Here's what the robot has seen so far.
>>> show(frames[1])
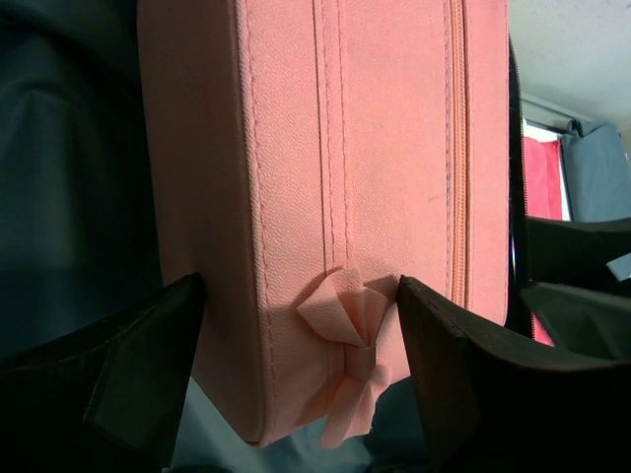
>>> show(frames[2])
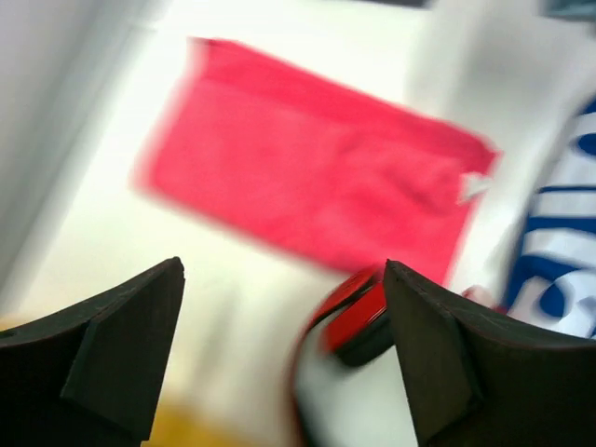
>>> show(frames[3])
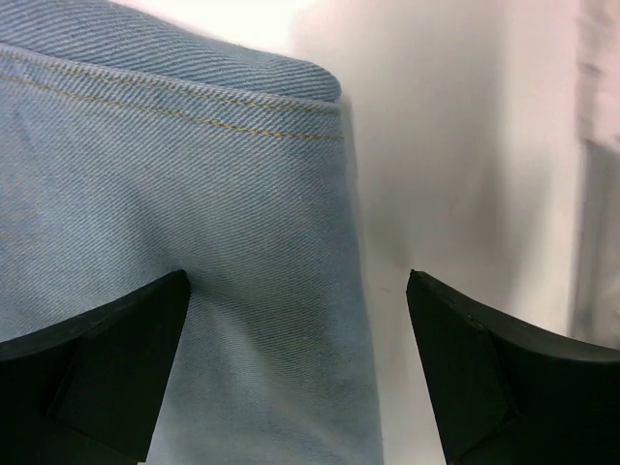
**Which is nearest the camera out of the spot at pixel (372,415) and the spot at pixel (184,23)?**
spot at pixel (184,23)

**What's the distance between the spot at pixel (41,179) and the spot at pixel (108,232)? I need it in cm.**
2.8

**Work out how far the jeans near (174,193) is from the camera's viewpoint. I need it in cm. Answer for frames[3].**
12.7

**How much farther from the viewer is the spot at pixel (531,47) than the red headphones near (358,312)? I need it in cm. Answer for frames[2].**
8.0

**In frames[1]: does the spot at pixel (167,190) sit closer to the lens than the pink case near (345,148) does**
No.

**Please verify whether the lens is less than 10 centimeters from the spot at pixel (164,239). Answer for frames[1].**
No.

